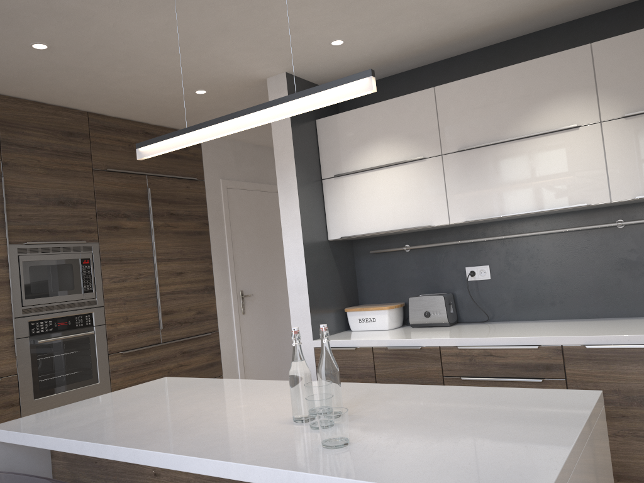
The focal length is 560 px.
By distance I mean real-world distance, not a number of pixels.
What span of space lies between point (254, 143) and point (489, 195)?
9.06ft

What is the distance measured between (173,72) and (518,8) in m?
1.92

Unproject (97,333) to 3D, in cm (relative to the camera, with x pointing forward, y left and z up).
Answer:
(367, 147, -61)

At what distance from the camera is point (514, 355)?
2.71 metres

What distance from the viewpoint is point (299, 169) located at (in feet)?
11.3

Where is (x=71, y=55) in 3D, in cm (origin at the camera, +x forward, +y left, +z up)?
(287, 129, 96)

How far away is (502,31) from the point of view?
3.15m

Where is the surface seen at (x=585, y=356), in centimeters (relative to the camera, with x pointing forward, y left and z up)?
(253, -120, -52)

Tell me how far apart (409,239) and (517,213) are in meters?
0.85

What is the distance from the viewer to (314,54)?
3.20 metres

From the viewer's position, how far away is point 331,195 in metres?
3.60

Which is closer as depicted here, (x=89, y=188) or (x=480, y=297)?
(x=480, y=297)

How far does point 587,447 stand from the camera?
4.31ft

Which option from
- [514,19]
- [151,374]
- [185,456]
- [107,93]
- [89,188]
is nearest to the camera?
[185,456]

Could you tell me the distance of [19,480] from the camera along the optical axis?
1862 mm

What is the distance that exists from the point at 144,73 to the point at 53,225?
1125mm

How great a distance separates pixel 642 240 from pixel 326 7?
2.01 meters

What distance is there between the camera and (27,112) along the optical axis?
344 cm

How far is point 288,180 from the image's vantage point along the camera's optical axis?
343cm

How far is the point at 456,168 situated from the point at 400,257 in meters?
0.79

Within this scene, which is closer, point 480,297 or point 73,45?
point 73,45

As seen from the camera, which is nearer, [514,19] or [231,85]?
[514,19]

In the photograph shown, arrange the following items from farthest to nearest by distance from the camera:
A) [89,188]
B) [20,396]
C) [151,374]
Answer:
[151,374] → [89,188] → [20,396]
